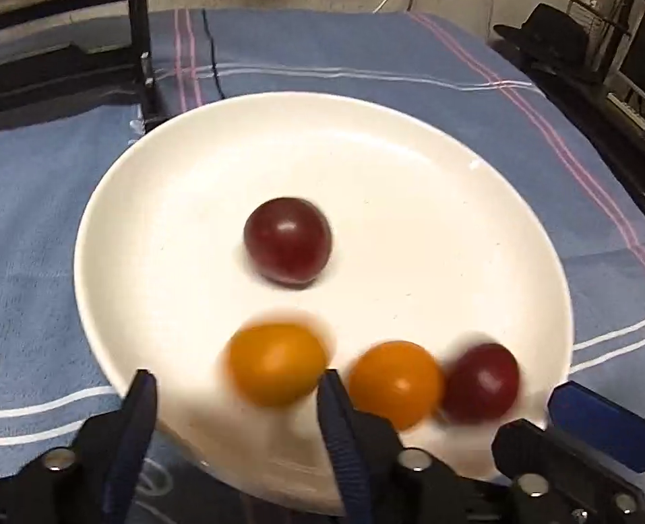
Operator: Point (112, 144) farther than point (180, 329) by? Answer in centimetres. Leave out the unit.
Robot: 8.7
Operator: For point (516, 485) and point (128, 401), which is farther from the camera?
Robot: point (128, 401)
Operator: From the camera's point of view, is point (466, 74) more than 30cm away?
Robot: yes
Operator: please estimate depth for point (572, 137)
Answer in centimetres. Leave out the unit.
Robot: 38.0
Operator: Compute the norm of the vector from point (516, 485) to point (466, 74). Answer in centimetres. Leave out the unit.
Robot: 46.5
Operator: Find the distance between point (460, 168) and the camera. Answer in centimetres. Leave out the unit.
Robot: 26.5
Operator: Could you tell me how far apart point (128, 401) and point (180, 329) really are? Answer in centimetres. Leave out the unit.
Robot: 8.2
